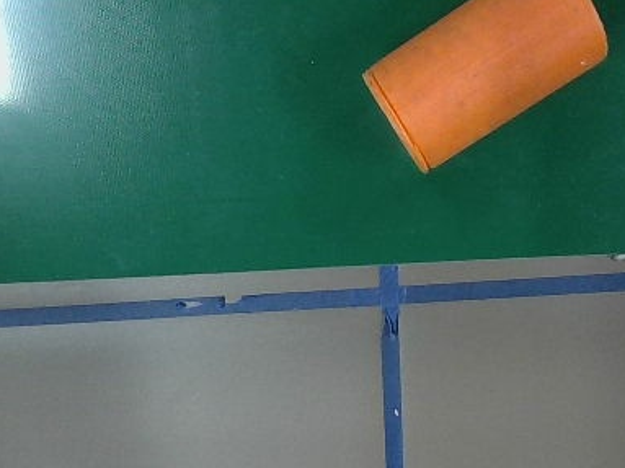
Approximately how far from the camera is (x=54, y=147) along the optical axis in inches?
12.86

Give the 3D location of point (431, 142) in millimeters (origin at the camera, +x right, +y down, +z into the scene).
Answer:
(43, -33, 276)

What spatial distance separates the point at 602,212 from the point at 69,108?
0.228m

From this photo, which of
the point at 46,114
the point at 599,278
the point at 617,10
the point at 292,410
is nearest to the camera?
the point at 617,10

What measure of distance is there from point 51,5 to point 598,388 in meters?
0.326

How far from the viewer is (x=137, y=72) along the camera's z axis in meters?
0.319

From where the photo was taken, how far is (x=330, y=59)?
314mm

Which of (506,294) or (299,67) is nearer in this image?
(299,67)

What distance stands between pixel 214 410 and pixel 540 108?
0.770 feet

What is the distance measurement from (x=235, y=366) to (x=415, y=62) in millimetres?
206

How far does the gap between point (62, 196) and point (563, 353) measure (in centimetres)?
26.3

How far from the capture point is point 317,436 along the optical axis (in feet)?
1.371

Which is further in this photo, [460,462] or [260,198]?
[460,462]

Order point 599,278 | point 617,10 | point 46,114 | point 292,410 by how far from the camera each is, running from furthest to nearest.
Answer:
point 292,410 > point 599,278 > point 46,114 > point 617,10

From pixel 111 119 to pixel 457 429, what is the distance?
0.243m

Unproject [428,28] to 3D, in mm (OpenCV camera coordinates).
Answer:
(43, -76, 285)

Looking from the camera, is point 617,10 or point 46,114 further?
point 46,114

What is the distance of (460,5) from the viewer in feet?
0.931

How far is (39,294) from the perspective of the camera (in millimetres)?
405

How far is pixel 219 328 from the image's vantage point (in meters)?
0.407

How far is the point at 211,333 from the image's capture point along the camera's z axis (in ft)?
1.338

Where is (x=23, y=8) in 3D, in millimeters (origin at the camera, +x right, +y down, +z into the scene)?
(-114, -89, 316)

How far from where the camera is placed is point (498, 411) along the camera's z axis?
0.410 meters
